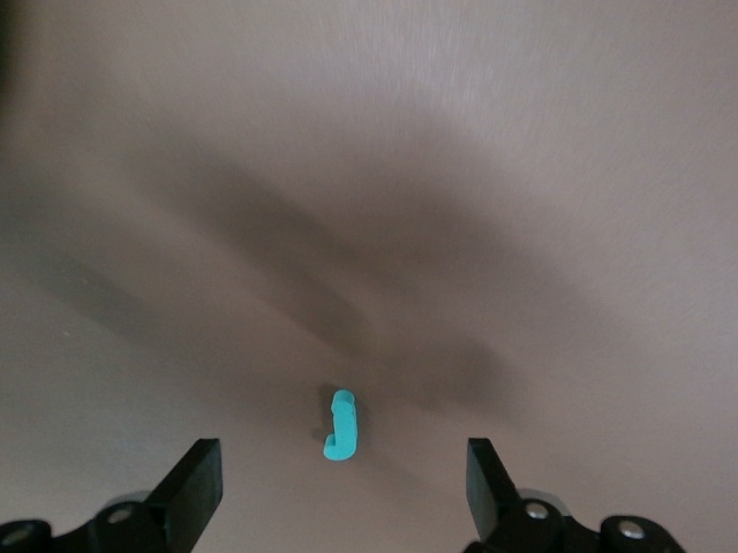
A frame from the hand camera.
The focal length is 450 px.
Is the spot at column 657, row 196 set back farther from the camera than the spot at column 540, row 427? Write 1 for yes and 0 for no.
0
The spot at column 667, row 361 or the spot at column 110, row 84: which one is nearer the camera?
The spot at column 110, row 84.
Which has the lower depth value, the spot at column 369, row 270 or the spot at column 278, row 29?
The spot at column 278, row 29.
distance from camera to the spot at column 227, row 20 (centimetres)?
15.3 cm.
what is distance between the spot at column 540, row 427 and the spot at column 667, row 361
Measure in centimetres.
6.1 cm.
